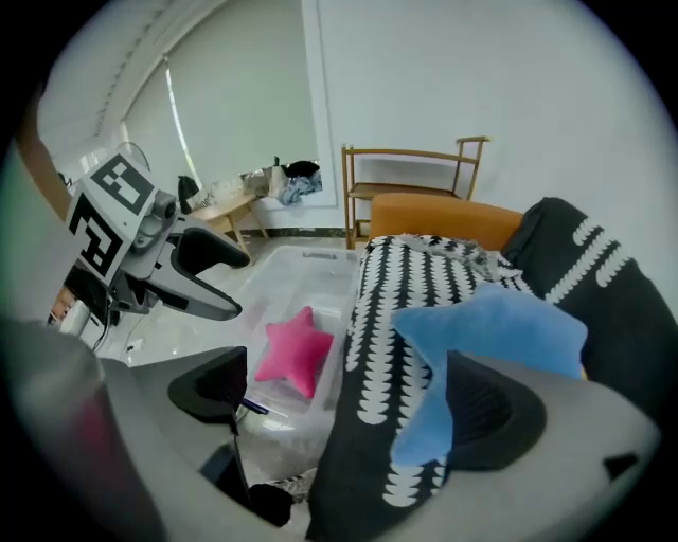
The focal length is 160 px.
What's the depth of the pink star pillow @ (291, 350) in this frame? Reply in plain English. About 55.6cm.
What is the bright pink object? A star-shaped pillow
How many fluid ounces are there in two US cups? 16 fluid ounces
What is the distance between the camera and the point at (447, 304)? Reply in plain English. Somewhere near 33.7cm.
Could you estimate how far the point at (219, 205) is from the camera? Reply in plain English. It's 113.7cm away.
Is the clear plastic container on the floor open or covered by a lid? Open
Say the depth of the point at (368, 182). Reply in plain English. I'd estimate 105.8cm.
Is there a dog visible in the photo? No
